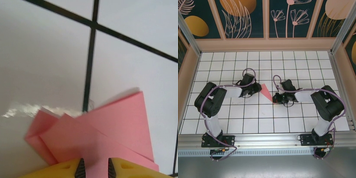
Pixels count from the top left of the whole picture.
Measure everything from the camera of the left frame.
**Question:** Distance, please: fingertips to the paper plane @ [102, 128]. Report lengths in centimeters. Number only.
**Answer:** 2.1

